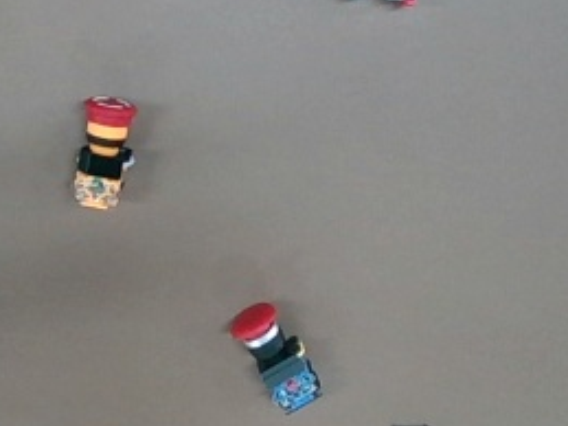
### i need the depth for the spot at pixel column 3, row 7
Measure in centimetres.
59.3

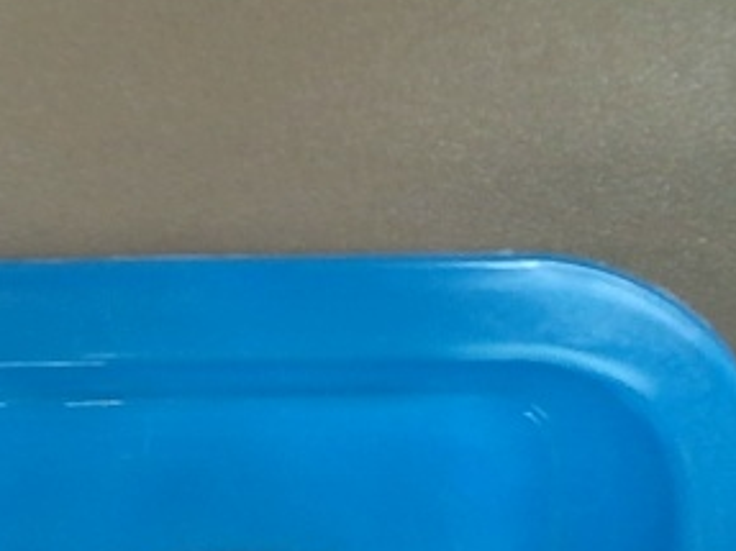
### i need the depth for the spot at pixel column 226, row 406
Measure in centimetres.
16.2

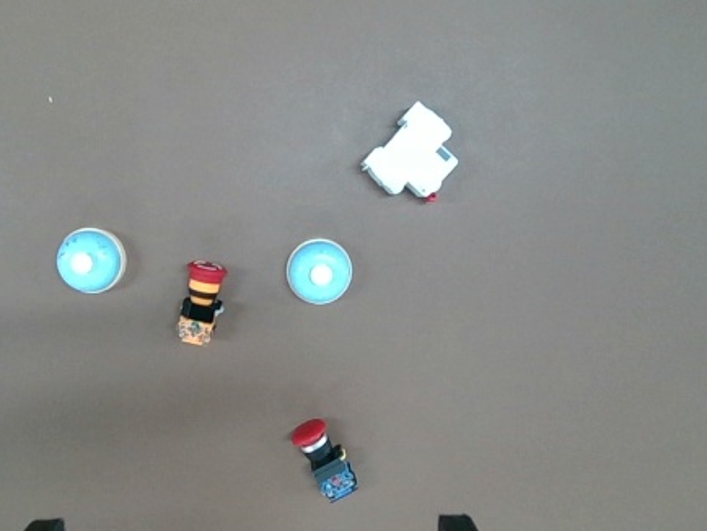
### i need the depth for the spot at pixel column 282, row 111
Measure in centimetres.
61.0

